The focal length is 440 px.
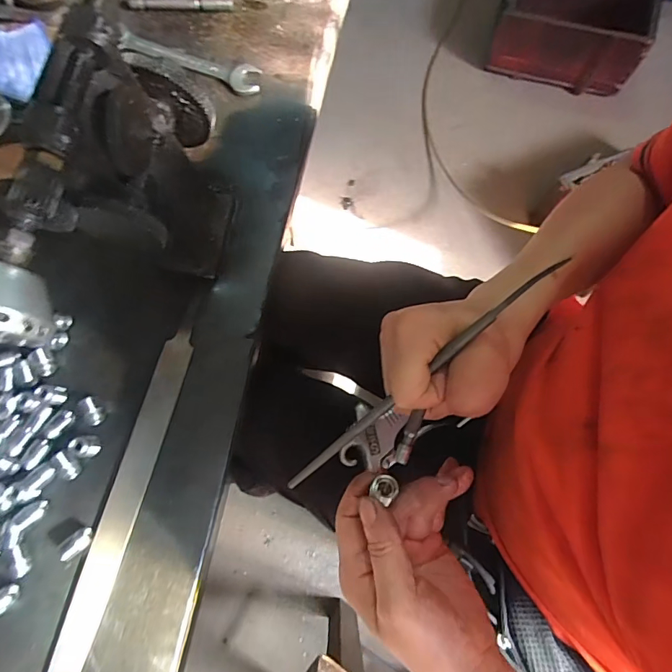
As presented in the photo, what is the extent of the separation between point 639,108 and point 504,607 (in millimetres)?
1462

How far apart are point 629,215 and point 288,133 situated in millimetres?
307

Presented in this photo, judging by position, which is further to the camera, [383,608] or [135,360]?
[135,360]

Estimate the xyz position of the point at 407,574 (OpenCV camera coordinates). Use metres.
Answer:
(0.039, 0.129, 0.235)

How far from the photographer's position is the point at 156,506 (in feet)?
1.083

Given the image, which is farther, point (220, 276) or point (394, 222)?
point (394, 222)

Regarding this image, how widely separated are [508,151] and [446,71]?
282 millimetres

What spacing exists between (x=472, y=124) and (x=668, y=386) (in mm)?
1144

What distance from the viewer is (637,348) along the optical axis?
0.798 ft

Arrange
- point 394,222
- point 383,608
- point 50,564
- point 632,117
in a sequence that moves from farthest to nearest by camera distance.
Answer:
point 632,117, point 394,222, point 50,564, point 383,608

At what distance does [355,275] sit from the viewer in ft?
1.531

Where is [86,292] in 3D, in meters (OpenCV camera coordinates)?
(-0.211, -0.037, 0.370)

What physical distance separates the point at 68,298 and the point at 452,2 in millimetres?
1356

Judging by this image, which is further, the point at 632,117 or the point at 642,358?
the point at 632,117

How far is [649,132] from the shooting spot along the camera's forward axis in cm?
130.5

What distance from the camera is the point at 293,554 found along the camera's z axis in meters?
0.855

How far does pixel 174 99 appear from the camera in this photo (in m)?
0.297

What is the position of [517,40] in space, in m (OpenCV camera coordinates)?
(0.447, -0.730, 1.073)

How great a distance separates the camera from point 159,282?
37.2cm

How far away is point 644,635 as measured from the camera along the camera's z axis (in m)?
0.216

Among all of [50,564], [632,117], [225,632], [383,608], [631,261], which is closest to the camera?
[383,608]

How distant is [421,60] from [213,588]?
1549 mm

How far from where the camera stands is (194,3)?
463 millimetres
